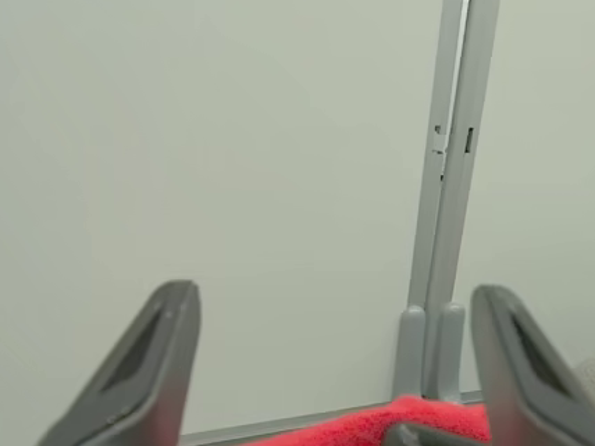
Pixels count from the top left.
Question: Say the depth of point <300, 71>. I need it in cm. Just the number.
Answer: 81.6

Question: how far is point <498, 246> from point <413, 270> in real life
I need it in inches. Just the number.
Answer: 5.4

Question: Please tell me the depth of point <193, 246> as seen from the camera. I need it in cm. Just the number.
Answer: 83.2

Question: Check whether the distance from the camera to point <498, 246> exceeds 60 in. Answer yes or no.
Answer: No

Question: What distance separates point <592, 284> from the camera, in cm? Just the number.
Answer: 107.8

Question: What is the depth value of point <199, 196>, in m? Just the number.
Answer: 0.816

